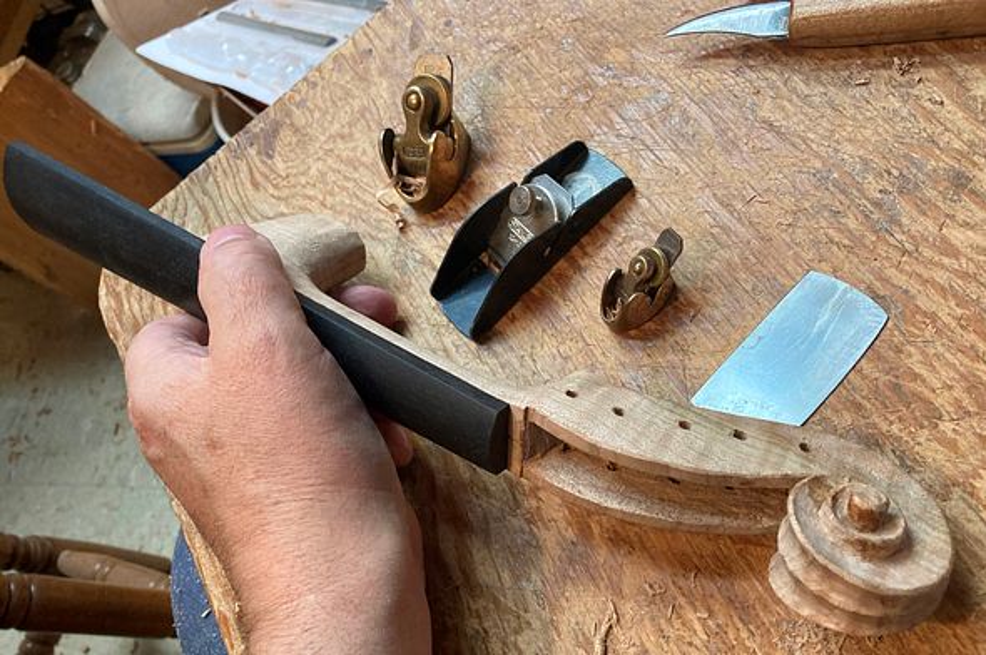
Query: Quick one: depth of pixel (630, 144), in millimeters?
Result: 578 millimeters
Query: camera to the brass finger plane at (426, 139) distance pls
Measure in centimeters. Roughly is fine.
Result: 58 centimeters
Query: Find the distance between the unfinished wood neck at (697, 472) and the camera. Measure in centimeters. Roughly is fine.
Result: 46 centimeters
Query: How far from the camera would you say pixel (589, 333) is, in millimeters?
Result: 539 millimeters
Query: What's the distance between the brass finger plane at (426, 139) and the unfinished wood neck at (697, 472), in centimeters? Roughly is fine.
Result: 19 centimeters
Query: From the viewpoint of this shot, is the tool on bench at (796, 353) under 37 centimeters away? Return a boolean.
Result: false
